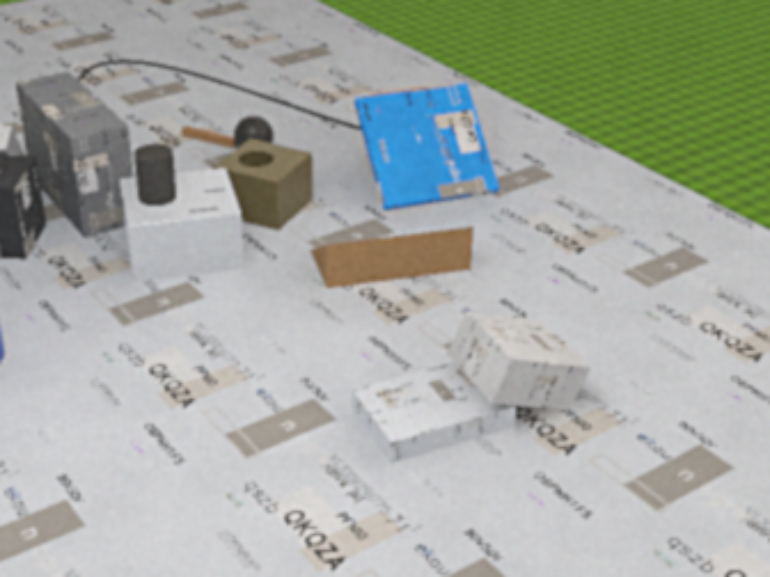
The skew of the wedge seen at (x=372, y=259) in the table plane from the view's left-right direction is 16°.
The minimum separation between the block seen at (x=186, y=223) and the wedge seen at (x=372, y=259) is 6.1 centimetres.
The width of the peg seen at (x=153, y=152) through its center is 3.2 centimetres.
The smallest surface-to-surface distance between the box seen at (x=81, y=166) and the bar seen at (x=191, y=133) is 11.1 centimetres.
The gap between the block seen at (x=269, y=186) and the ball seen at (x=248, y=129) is 4.7 centimetres.
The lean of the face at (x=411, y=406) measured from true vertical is 90°.
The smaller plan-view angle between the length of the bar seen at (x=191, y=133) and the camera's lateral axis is 27°.
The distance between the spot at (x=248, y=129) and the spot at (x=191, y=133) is 8.4 centimetres.
